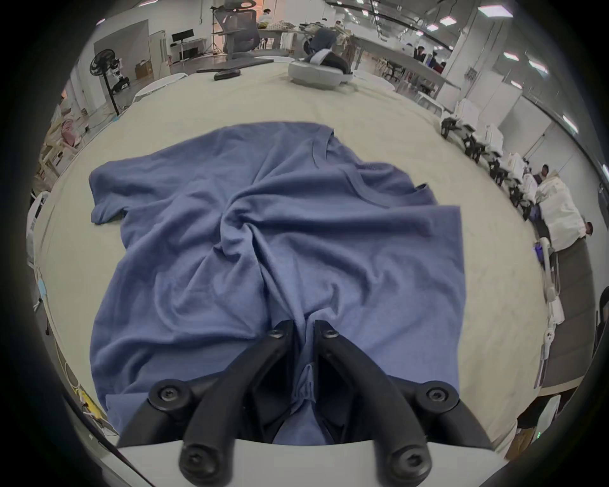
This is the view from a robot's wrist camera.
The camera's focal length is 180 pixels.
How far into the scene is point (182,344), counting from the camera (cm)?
9.8 centimeters
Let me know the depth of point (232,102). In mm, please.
272 millimeters
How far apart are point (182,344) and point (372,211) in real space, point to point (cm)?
18.9 centimeters
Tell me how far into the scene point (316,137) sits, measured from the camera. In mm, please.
221 millimeters
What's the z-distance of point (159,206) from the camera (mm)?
138 millimeters
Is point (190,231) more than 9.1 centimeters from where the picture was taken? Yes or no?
yes
